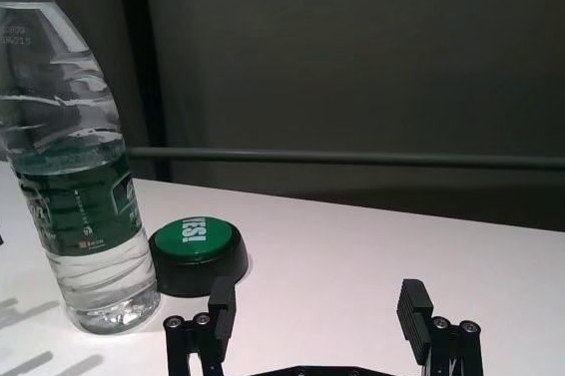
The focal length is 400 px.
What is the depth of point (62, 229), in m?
0.232
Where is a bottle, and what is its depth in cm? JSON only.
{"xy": [53, 109], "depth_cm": 20.2}
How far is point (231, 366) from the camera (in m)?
0.253
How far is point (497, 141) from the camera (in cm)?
84.1
